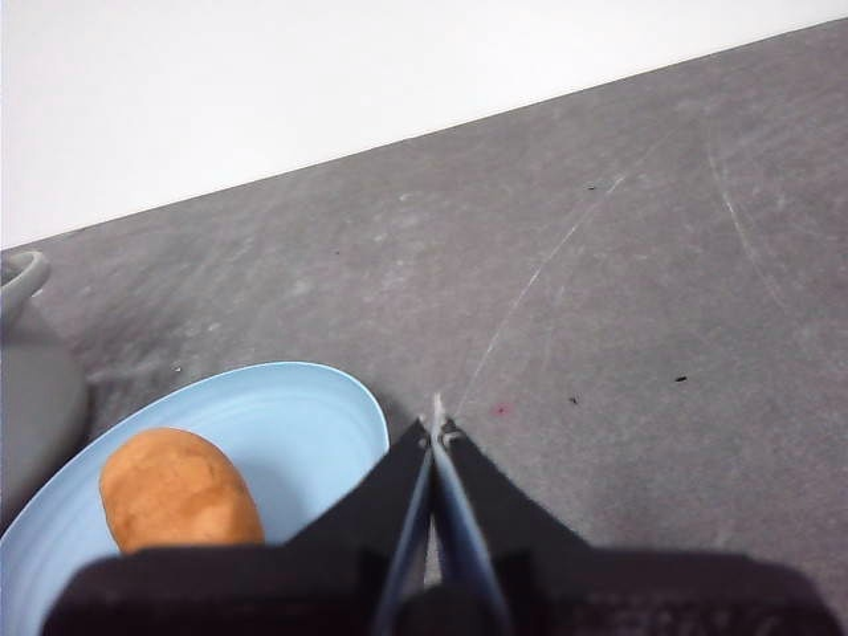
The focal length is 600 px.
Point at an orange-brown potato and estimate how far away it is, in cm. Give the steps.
Position in the image: (179, 492)
Edge pixels: (101, 493), (245, 483)
Apparent size = √((245 − 101)² + (493 − 483)²) = 144 px
Real size ≈ 6.1 cm
Distance = focal length × real size ÷ apparent size = 600 × 6.1 ÷ 144 = 25.4 cm
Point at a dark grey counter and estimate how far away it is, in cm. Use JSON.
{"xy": [623, 252], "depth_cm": 39.8}
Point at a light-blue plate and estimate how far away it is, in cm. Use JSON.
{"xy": [292, 419], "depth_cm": 34.3}
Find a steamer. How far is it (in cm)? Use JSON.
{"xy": [33, 383], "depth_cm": 33.3}
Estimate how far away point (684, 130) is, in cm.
53.1
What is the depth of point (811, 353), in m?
0.28
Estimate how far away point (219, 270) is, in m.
0.57
